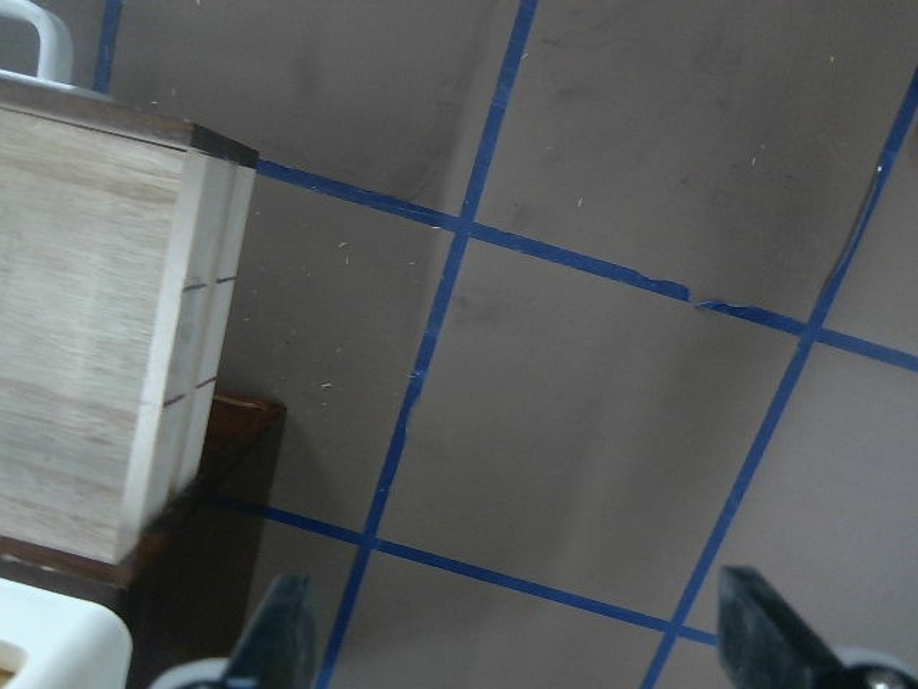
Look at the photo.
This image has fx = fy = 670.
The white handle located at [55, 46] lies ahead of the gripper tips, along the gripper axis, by 13.2 cm.
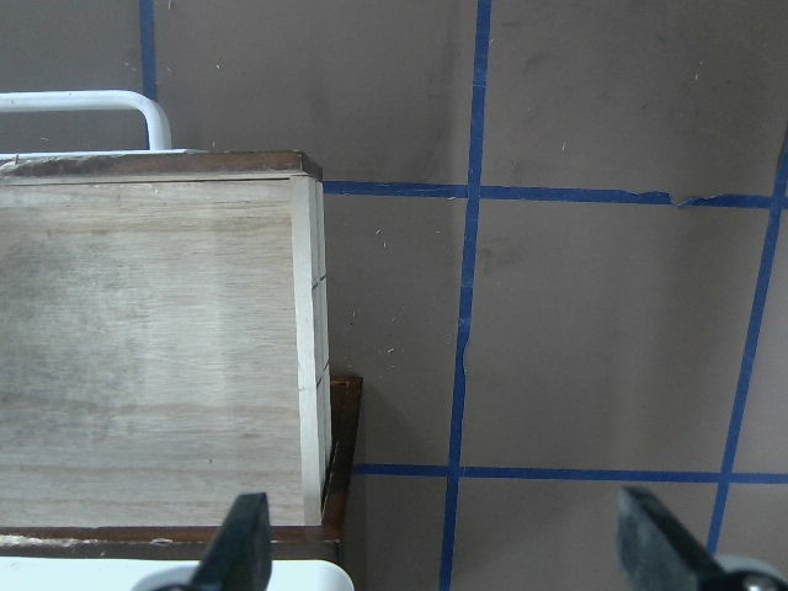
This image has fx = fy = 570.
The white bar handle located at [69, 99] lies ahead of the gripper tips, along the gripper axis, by 14.2 cm.
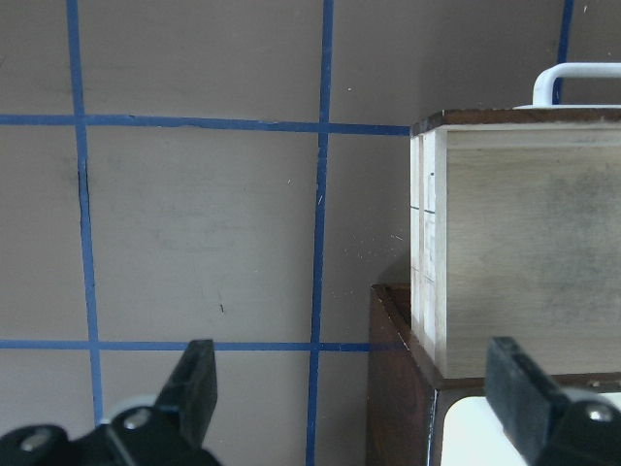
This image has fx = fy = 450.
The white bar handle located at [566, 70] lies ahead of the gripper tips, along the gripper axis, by 19.1 cm.
